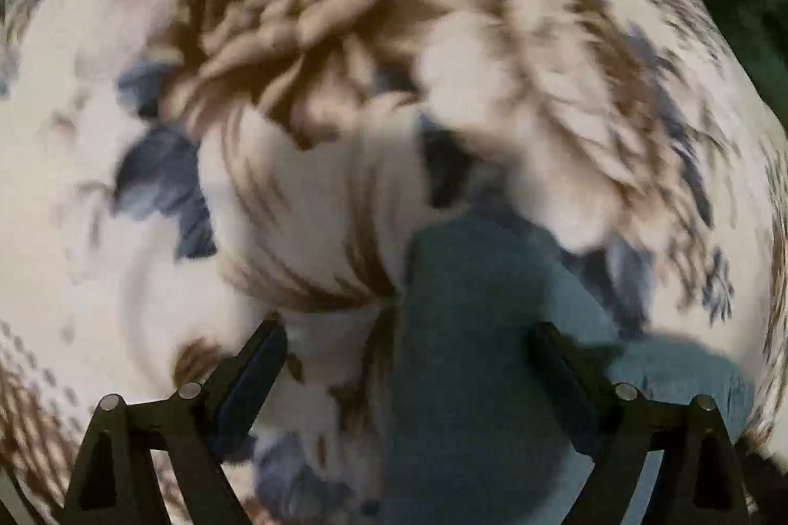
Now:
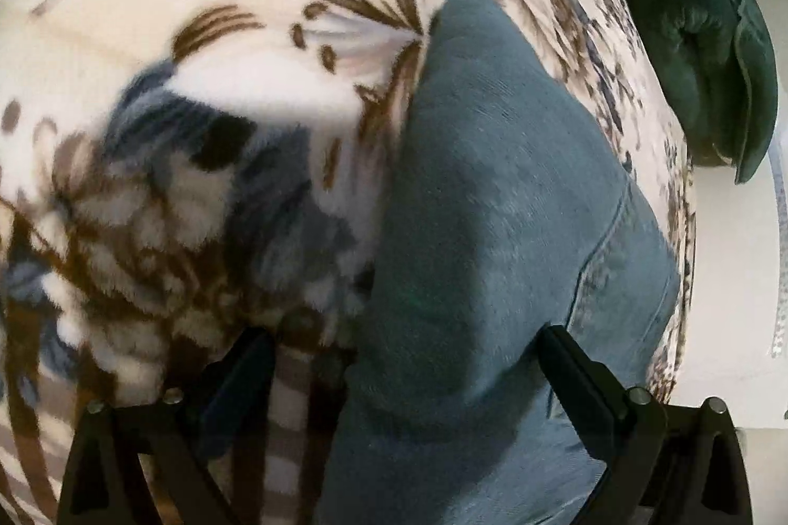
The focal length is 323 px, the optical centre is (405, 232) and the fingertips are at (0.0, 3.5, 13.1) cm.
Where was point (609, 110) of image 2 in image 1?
[693, 204]
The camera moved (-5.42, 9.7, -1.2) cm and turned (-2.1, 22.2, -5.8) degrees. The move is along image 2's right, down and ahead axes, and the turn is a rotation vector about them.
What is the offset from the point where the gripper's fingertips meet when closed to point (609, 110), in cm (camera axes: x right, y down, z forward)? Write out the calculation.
In image 1: (693, 204)
Lens distortion: too large to triangulate
Depth by eye ≈ 23.8 cm
Right of the camera ≈ 18.8 cm
Down from the camera ≈ -11.2 cm
Offset = (right, down, depth) - fingertips = (18.8, -11.2, 23.8) - (0.0, 3.5, 13.1) = (18.8, -14.7, 10.7) cm
Between the fingers? no
